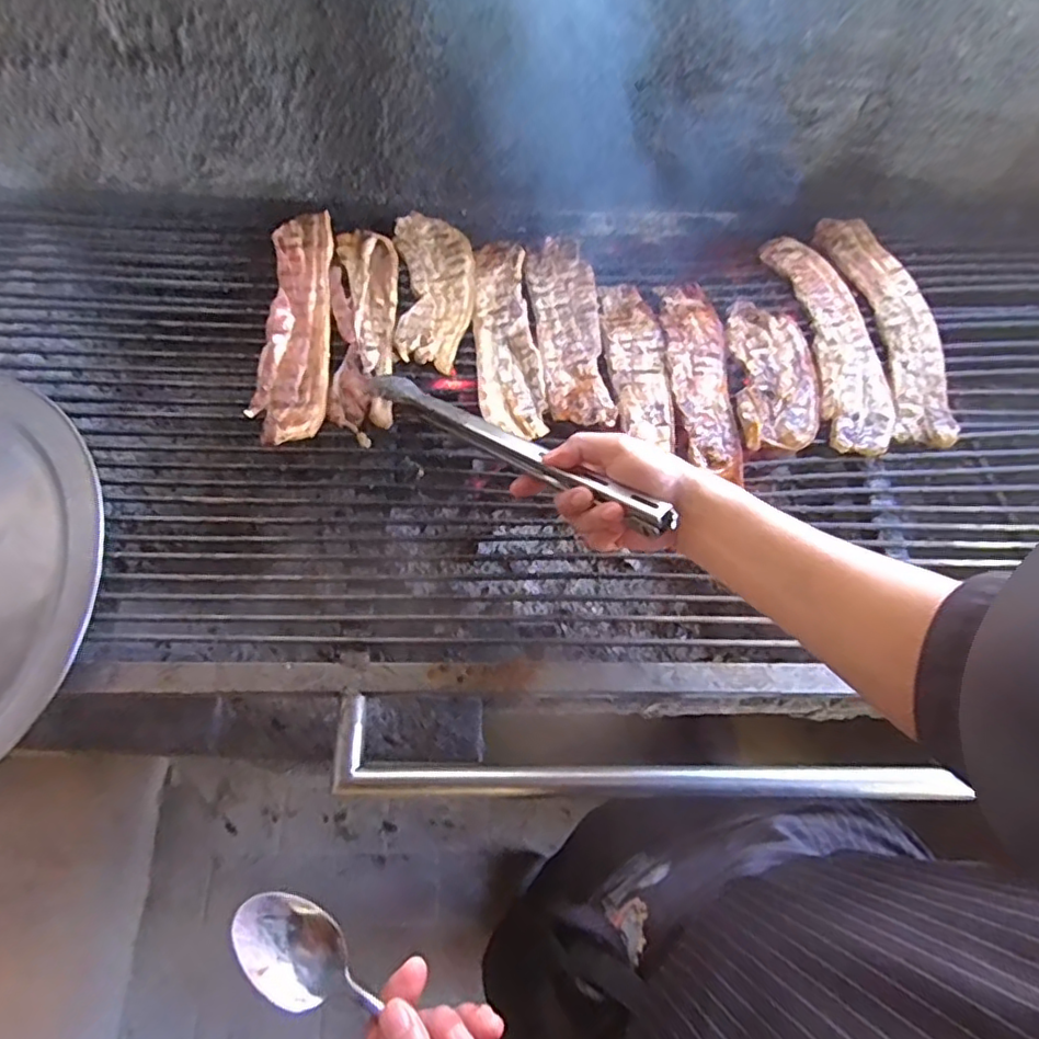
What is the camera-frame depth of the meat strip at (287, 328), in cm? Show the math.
Edge pixels: (302, 214), (280, 445)
Physical span across the line of sight ≈ 25.3 cm
Span in pixels = √((302 − 280)² + (445 − 214)²) = 232 px
Focal length ≈ 650 px
Distance from the camera = focal length × physical span / span in pixels = 650 × 25.3 / 232 = 70.9 cm
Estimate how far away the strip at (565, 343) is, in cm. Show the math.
Edge pixels: (550, 236), (586, 427)
Physical span across the line of sight ≈ 21.5 cm
Span in pixels = √((586 − 550)² + (427 − 236)²) = 194 px
Distance from the camera = focal length × physical span / span in pixels = 650 × 21.5 / 194 = 72.0 cm
